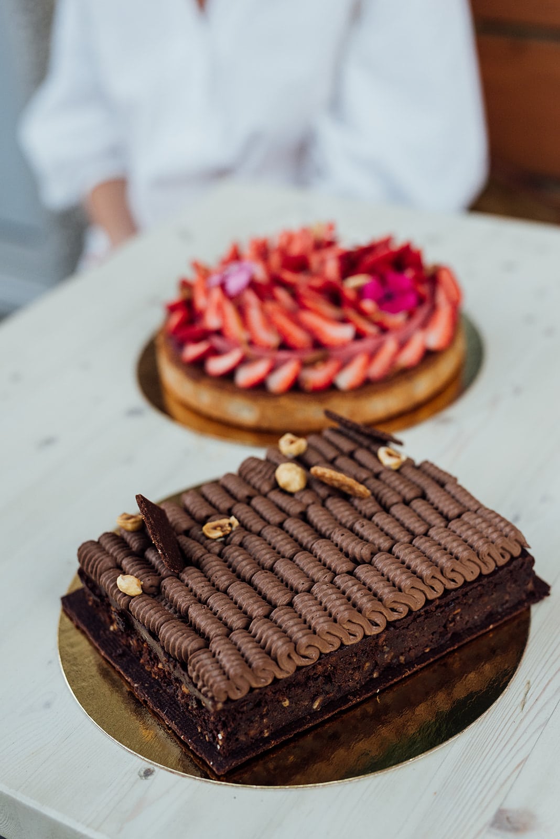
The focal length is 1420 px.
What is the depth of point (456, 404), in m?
0.881
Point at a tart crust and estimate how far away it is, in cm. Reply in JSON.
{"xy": [298, 402], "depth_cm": 85.0}
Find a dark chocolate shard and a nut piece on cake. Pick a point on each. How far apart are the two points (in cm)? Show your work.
Dark chocolate shard: at (161, 534), depth ≈ 67.3 cm
Nut piece on cake: at (340, 482), depth ≈ 71.0 cm
Gap across the image ≈ 9.0 cm
Depth gap = 71.0 - 67.3 = 3.7 cm
Straight-line distance = √(gap across the image² + depth gap²) = √(9.0² + 3.7²) = 9.7 cm
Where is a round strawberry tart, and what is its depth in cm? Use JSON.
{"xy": [309, 332], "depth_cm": 87.5}
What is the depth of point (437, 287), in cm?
92.6
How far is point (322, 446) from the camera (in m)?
0.752
